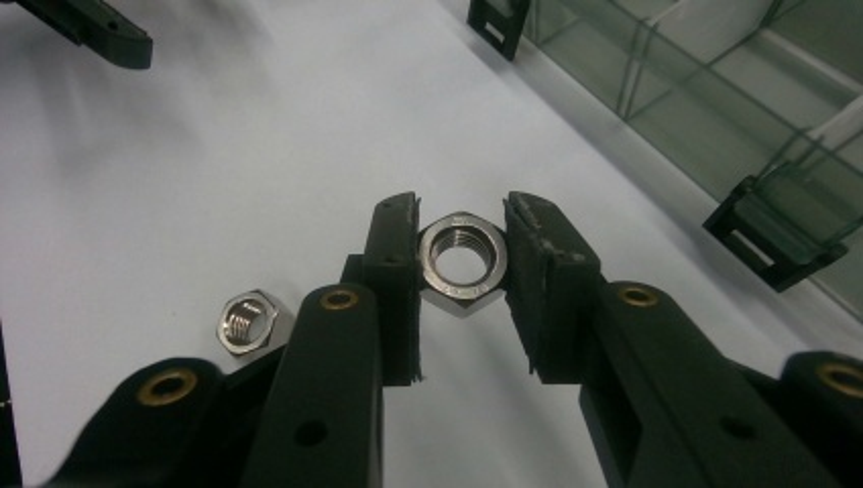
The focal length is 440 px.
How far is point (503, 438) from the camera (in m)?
0.124
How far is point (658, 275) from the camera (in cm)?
13.3
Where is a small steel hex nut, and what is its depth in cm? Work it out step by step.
Pixel: (458, 230)
Endpoints: (463, 212), (463, 316)
Span in the image = 316 - 212 = 104 px
Actual span ≈ 2.2 cm
Distance = focal length · actual span / span in the image = 440 · 2.2 / 104 = 9.3 cm
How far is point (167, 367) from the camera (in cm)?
6.1
